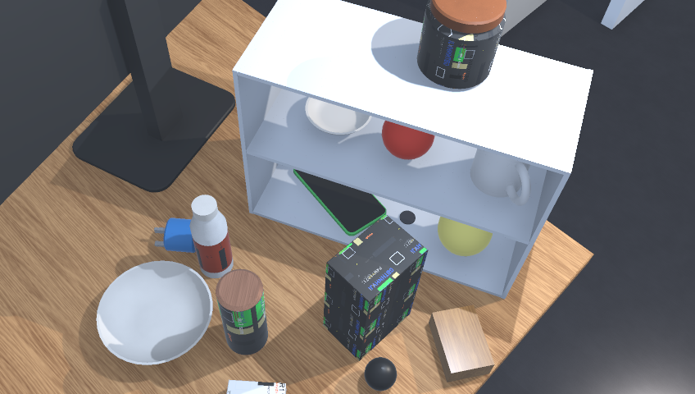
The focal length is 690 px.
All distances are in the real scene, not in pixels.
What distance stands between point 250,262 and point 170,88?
283 mm

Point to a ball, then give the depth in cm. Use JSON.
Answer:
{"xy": [380, 373], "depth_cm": 82.4}

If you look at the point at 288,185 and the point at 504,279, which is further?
the point at 288,185

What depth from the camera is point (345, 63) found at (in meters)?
0.774

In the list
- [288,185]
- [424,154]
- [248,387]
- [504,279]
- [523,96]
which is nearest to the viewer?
[523,96]

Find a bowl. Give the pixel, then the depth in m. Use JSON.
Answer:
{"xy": [154, 313], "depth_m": 0.891}

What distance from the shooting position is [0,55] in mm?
721

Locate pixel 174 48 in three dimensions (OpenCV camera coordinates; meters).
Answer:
(-0.293, -0.253, 1.173)

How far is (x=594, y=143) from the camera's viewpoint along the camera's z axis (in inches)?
80.31

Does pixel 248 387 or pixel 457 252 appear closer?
pixel 248 387

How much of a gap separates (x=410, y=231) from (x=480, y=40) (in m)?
0.353

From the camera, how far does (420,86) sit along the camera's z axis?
0.759 m

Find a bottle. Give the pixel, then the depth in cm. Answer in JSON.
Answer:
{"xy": [211, 237], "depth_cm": 84.6}

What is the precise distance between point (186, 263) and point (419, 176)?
1.109 ft

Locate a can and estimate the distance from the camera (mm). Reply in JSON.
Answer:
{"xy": [243, 311], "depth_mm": 763}

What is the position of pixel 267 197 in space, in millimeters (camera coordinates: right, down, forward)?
(-116, 1, 1001)

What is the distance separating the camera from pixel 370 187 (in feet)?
2.785

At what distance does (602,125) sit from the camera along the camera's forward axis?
2081 mm

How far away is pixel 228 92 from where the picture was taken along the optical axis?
3.636ft

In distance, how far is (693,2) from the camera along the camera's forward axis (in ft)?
7.991

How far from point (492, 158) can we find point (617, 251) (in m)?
1.179
